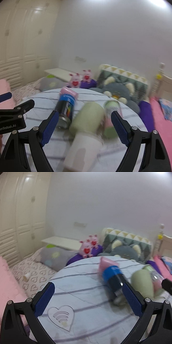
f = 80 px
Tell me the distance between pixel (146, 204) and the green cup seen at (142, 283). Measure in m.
1.175
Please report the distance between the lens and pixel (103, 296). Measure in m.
0.208
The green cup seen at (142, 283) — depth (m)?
0.179
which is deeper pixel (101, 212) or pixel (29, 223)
pixel (29, 223)
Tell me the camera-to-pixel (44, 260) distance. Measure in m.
1.002
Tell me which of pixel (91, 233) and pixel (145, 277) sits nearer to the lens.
pixel (145, 277)
